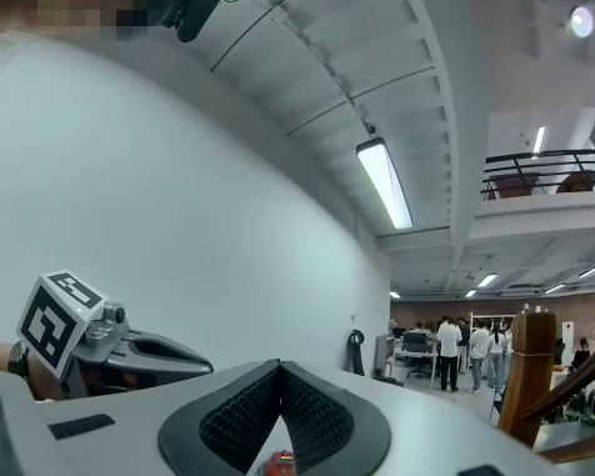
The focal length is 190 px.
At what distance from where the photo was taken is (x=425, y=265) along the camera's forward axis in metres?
3.830

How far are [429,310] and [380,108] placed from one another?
18.162 ft

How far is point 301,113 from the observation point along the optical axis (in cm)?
131.2

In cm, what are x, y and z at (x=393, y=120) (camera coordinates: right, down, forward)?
(71.0, -88.4, 126.8)

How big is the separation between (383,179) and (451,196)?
1.203 metres

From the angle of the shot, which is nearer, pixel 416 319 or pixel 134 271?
pixel 134 271

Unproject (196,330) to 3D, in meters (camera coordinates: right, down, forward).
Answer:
(-0.426, 0.384, 0.672)

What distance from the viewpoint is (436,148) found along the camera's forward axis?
139.1cm

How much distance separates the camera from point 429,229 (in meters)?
2.598

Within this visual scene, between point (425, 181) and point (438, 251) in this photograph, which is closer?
point (425, 181)

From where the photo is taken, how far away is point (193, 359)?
0.508 ft

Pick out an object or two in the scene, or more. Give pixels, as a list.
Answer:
- red canister [278, 470]

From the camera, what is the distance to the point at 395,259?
12.645 feet

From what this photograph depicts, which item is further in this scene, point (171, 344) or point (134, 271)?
point (134, 271)

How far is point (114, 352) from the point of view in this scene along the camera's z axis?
10.2cm

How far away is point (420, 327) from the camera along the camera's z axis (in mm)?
4600

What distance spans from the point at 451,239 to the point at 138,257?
10.829 feet

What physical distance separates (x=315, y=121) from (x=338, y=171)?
1.953 feet
